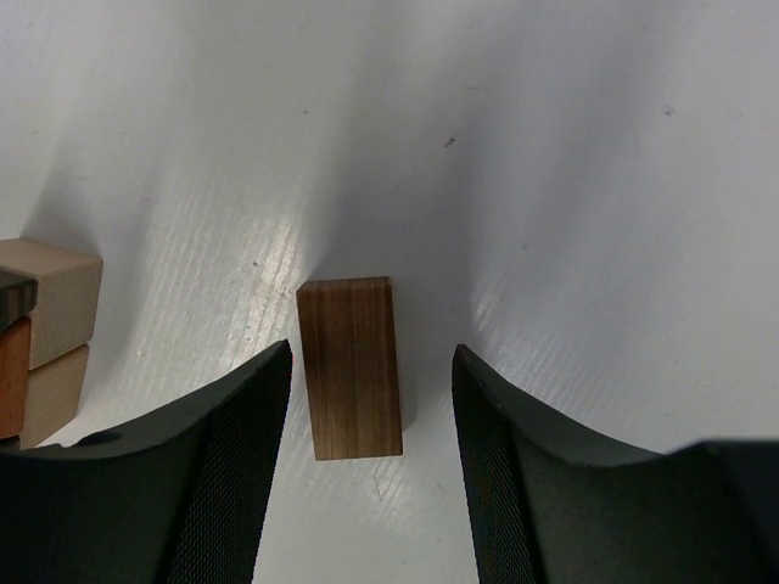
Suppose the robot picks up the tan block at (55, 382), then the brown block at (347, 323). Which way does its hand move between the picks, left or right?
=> Right
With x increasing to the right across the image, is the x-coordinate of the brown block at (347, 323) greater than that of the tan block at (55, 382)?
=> Yes
